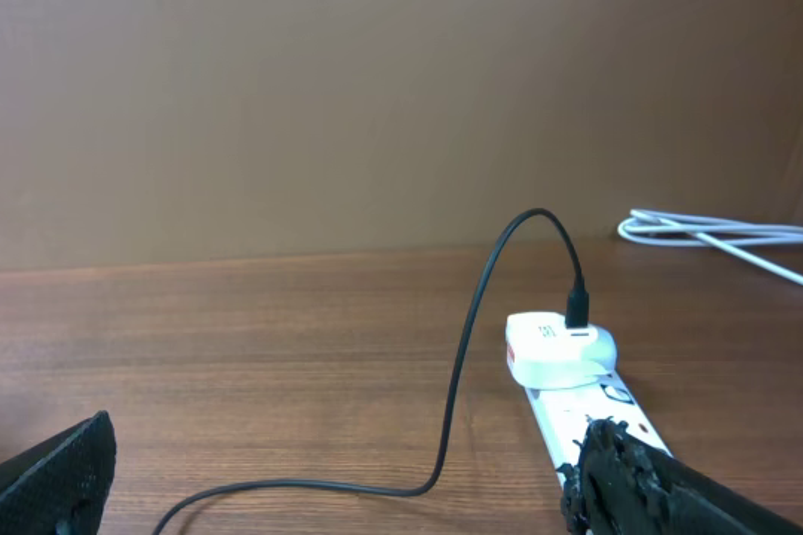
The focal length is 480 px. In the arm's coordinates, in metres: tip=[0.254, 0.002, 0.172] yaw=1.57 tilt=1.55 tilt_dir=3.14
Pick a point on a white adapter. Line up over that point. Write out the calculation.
White adapter: at (562, 358)
Where the gripper would land: below the image
Offset right in the image ≈ 0.134 m
Offset up in the image ≈ 0.195 m
Image right, in the arm's axes = (cos(yaw), sin(yaw)) = (cos(1.57), sin(1.57)) = (0.001, 1.000)
Image up, in the arm's axes = (-sin(yaw), cos(yaw)) = (-1.000, 0.001)
Move = offset right * image right + offset up * image up = 0.134 * (0.001, 1.000) + 0.195 * (-1.000, 0.001) = (-0.195, 0.134) m
Target = tip + move = (0.254, 0.002) + (-0.195, 0.134) = (0.059, 0.136) m
Length of the move = sqrt((-0.195)^2 + 0.134^2) = 0.237 m
Lined up to begin with (within 0.02 m)? 0.237 >= 0.02, so no
